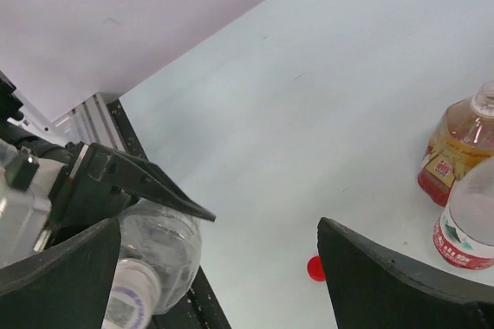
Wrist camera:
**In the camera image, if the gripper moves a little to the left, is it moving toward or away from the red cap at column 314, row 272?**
away from

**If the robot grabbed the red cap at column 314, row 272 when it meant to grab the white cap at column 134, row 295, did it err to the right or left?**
right

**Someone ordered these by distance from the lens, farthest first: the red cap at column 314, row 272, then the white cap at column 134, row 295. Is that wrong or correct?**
correct

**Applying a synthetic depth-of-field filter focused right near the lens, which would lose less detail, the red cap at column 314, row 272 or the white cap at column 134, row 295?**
the white cap

